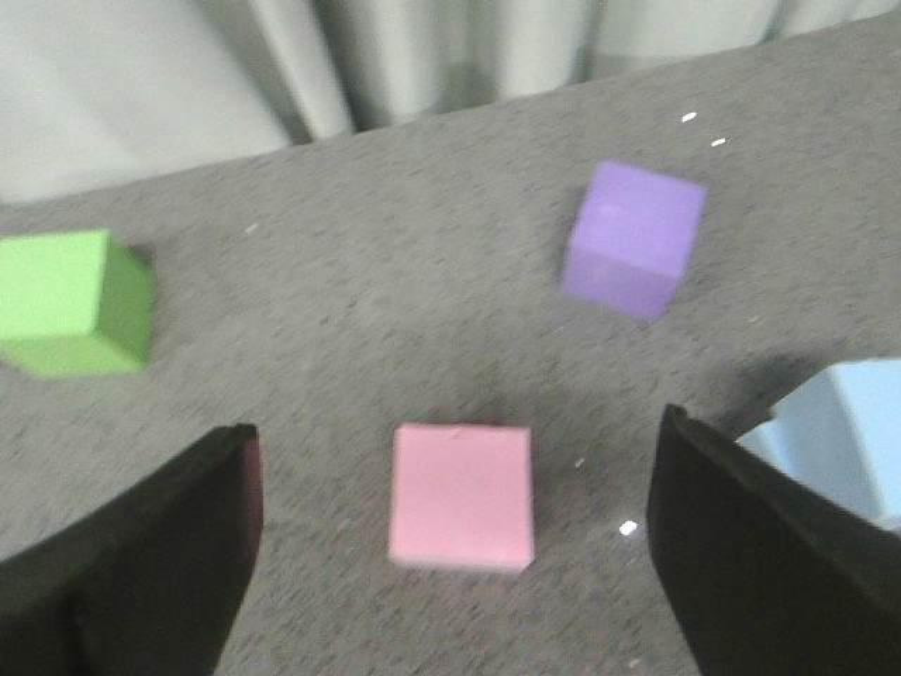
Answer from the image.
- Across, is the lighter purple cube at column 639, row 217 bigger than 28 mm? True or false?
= true
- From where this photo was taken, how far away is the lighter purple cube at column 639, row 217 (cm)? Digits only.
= 37.0
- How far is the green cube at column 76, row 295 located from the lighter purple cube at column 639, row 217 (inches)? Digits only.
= 11.7
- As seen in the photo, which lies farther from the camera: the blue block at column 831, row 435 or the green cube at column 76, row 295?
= green cube
